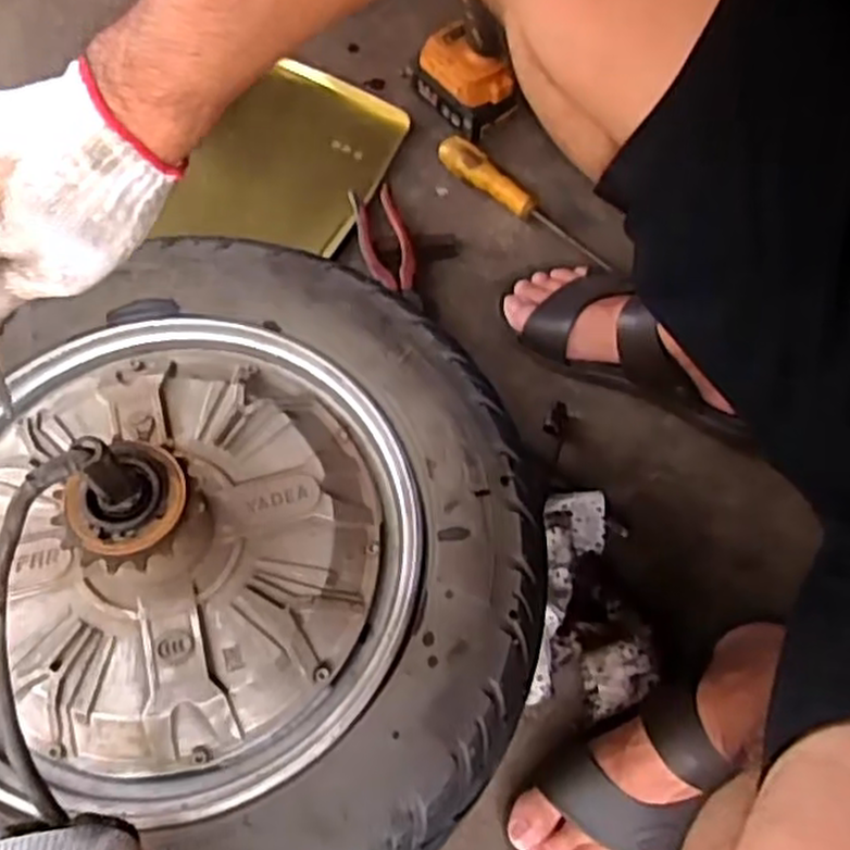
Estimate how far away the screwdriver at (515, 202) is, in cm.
77.9
